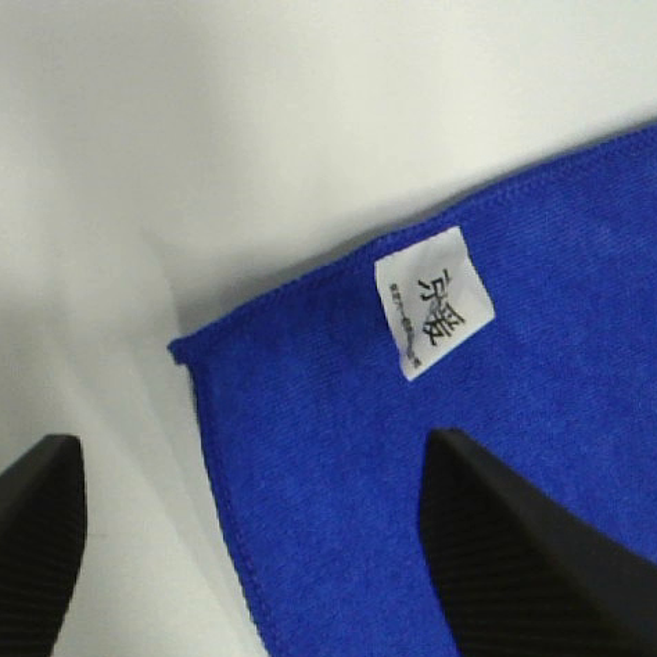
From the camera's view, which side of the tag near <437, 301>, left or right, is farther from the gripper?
right
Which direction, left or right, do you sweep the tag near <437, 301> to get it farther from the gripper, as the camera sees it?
right
